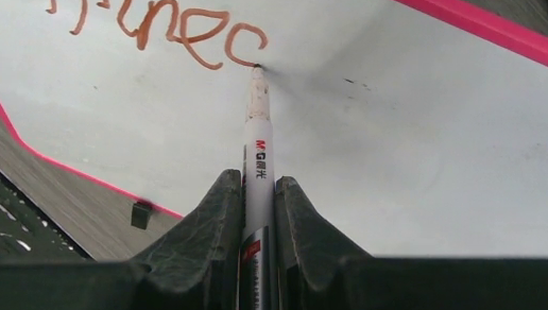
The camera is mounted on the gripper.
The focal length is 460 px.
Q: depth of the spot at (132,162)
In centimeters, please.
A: 30.6 centimeters.
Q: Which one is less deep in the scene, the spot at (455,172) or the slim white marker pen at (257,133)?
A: The slim white marker pen at (257,133).
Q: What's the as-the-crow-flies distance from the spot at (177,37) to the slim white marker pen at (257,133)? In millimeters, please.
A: 61 millimeters.
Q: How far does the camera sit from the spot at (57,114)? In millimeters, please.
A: 280 millimeters.
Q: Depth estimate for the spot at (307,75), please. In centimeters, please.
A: 17.3 centimeters.
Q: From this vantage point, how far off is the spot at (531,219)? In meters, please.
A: 0.203 meters.
